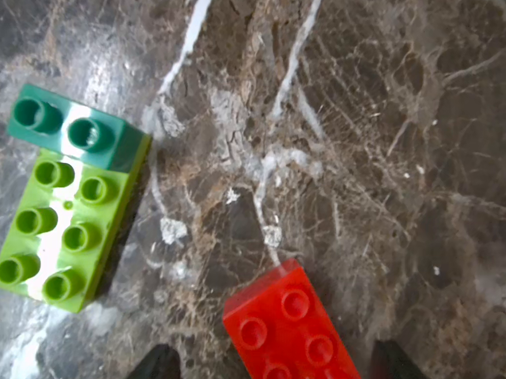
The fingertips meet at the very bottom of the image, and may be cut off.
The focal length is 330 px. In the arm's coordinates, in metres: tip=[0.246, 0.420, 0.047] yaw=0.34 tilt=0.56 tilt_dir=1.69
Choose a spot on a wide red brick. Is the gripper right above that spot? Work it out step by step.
Wide red brick: at (301, 367)
Going straight down, the gripper lands at: (271, 340)
Error right in the picture ≈ 0.010 m
Error up in the picture ≈ -0.009 m
Picture right, in the arm's axes = (cos(yaw), sin(yaw)) = (cos(0.34), sin(0.34)) = (0.943, 0.333)
Picture up, in the arm's axes = (-sin(yaw), cos(yaw)) = (-0.333, 0.943)
Move = error right * picture right + error up * picture up = 0.010 * (0.943, 0.333) + (-0.009) * (-0.333, 0.943) = (0.012, -0.005) m
Target = tip + move = (0.246, 0.420) + (0.012, -0.005) = (0.258, 0.415) m
Distance to move = sqrt(0.012^2 + (-0.005)^2) = 0.013 m
Lined up (within 0.02 m)? 0.013 < 0.02, so yes
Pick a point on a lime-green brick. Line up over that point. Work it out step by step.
Lime-green brick: at (60, 230)
Going straight down, the gripper lands at: (271, 340)
Error right in the picture ≈ -0.074 m
Error up in the picture ≈ 0.033 m
Picture right, in the arm's axes = (cos(yaw), sin(yaw)) = (cos(0.34), sin(0.34)) = (0.943, 0.333)
Picture up, in the arm's axes = (-sin(yaw), cos(yaw)) = (-0.333, 0.943)
Move = error right * picture right + error up * picture up = -0.074 * (0.943, 0.333) + 0.033 * (-0.333, 0.943) = (-0.081, 0.006) m
Target = tip + move = (0.246, 0.420) + (-0.081, 0.006) = (0.165, 0.426) m
Distance to move = sqrt((-0.081)^2 + 0.006^2) = 0.081 m
Lined up to begin with (within 0.02 m)? 0.081 >= 0.02, so no
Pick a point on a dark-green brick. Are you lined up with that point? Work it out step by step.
Dark-green brick: at (70, 129)
Going straight down, the gripper lands at: (271, 340)
Error right in the picture ≈ -0.062 m
Error up in the picture ≈ 0.062 m
Picture right, in the arm's axes = (cos(yaw), sin(yaw)) = (cos(0.34), sin(0.34)) = (0.943, 0.333)
Picture up, in the arm's axes = (-sin(yaw), cos(yaw)) = (-0.333, 0.943)
Move = error right * picture right + error up * picture up = -0.062 * (0.943, 0.333) + 0.062 * (-0.333, 0.943) = (-0.079, 0.038) m
Target = tip + move = (0.246, 0.420) + (-0.079, 0.038) = (0.167, 0.458) m
Distance to move = sqrt((-0.079)^2 + 0.038^2) = 0.088 m
Lined up (within 0.02 m)? 0.088 >= 0.02, so no
